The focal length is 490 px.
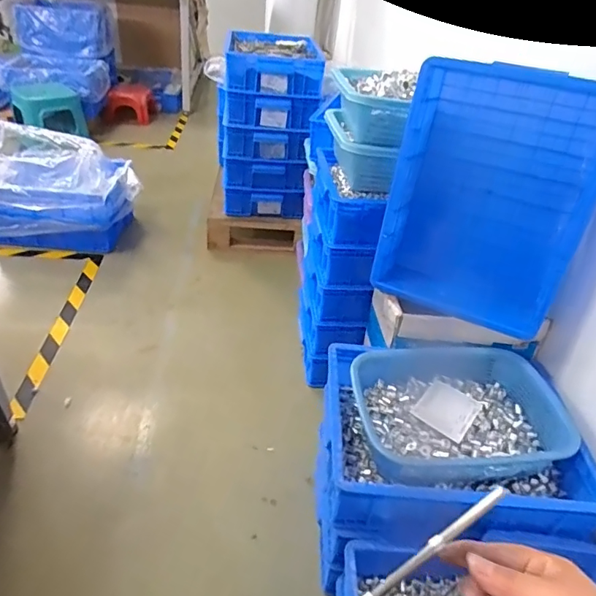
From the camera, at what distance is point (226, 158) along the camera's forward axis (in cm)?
161.6

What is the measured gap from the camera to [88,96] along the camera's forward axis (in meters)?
2.304

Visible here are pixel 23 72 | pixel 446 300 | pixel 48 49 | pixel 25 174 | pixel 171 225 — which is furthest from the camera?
pixel 48 49

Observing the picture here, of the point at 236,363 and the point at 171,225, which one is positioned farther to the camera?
the point at 171,225

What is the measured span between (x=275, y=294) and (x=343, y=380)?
72.9cm

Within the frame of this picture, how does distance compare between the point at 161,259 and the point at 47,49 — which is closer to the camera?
the point at 161,259

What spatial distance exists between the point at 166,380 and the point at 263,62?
3.165ft

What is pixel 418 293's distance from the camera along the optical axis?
975 millimetres

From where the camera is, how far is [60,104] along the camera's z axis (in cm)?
206.2

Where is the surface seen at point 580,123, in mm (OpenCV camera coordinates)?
(457, -283, 787)

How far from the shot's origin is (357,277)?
1.060 meters

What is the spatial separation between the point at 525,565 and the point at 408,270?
2.167ft

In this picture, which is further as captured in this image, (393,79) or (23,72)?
(23,72)

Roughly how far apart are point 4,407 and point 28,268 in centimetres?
69.4

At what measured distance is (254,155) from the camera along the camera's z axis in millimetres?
1606

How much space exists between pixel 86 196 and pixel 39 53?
139.2 centimetres

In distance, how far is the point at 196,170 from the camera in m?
2.275

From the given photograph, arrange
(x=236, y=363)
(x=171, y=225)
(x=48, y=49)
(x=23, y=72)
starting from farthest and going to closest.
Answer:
(x=48, y=49) → (x=23, y=72) → (x=171, y=225) → (x=236, y=363)

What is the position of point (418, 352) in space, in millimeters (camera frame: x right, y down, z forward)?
(233, 105, 943)

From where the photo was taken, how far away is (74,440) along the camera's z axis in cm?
108.3

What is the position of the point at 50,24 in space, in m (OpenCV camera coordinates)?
(-1.206, -1.330, 2.364)

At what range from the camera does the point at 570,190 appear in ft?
2.728

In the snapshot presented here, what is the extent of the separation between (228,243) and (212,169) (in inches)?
28.76
